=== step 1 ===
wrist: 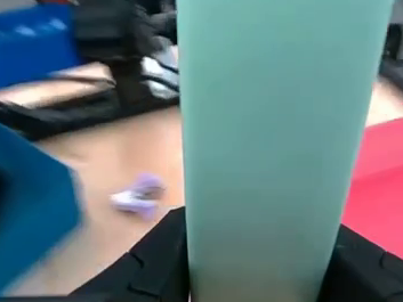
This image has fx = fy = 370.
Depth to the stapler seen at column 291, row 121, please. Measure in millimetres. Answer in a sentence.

The stapler seen at column 291, row 121 sits 52mm from the camera.

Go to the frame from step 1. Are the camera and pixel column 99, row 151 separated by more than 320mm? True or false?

true

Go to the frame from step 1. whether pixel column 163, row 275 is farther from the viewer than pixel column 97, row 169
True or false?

false

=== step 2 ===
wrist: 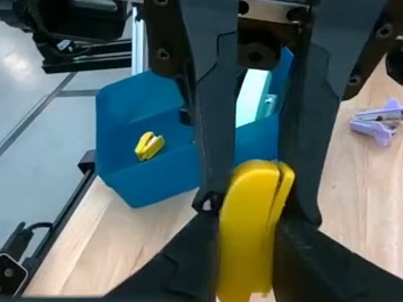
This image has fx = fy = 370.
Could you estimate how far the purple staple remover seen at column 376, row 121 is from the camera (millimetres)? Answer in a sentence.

By my estimate, the purple staple remover seen at column 376, row 121 is 398mm from the camera.

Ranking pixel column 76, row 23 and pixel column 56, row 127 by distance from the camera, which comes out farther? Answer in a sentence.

Of pixel column 76, row 23 and pixel column 56, row 127, the more distant from the viewpoint is pixel column 56, row 127.

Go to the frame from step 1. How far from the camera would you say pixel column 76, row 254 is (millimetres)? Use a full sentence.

The distance from the camera to pixel column 76, row 254 comes out to 381mm.

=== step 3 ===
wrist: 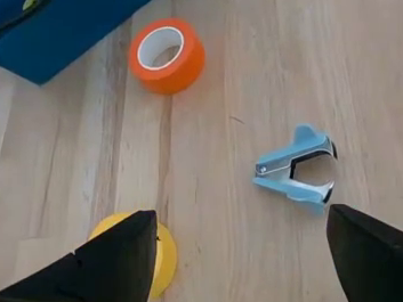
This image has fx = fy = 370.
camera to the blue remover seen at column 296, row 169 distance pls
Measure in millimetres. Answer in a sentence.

In this image, the depth of the blue remover seen at column 296, row 169 is roughly 250mm.

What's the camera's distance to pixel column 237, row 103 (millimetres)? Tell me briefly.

The camera depth at pixel column 237, row 103 is 291mm.

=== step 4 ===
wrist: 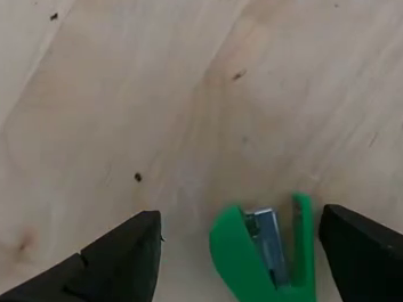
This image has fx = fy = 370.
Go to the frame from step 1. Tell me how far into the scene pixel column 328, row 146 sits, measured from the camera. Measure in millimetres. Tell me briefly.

Pixel column 328, row 146 appears at a camera distance of 55mm.

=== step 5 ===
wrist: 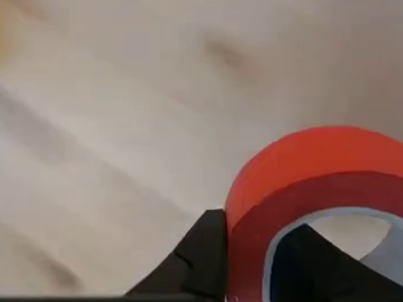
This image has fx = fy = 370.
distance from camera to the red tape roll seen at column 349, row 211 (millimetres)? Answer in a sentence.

The camera is separated from the red tape roll seen at column 349, row 211 by 81mm.

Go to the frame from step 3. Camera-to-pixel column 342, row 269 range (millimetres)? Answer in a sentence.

Relative to the camera, pixel column 342, row 269 sits at a depth of 95mm.

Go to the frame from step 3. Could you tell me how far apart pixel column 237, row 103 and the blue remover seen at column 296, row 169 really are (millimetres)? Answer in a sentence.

The Euclidean distance from pixel column 237, row 103 to the blue remover seen at column 296, row 169 measures 74mm.

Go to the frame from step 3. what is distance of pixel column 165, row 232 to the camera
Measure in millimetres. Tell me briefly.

The camera is separated from pixel column 165, row 232 by 262mm.

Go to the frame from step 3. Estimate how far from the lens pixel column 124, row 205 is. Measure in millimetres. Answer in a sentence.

Seen from the camera, pixel column 124, row 205 lies at a depth of 293mm.

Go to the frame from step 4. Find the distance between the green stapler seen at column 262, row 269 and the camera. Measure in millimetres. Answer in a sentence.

The green stapler seen at column 262, row 269 is at a depth of 94mm.

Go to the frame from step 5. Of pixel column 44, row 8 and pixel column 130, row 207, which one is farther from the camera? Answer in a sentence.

Of pixel column 130, row 207 and pixel column 44, row 8, the camera is farther from pixel column 130, row 207.

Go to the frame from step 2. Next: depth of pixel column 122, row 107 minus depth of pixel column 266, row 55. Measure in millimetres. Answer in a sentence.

Pixel column 122, row 107 is more remote from the camera than pixel column 266, row 55 by 370mm.

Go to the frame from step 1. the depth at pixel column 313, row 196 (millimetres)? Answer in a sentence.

Seen from the camera, pixel column 313, row 196 lies at a depth of 60mm.

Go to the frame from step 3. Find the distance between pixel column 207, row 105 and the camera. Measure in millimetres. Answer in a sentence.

Seen from the camera, pixel column 207, row 105 lies at a depth of 300mm.

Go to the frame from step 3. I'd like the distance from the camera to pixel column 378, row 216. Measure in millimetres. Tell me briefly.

Measured from the camera, pixel column 378, row 216 is 223mm away.

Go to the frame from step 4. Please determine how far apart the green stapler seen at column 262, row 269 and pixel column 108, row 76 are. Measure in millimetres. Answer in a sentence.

The straight-line distance between the green stapler seen at column 262, row 269 and pixel column 108, row 76 is 67mm.

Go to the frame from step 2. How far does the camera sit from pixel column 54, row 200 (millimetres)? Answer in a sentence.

The range from the camera to pixel column 54, row 200 is 1738mm.

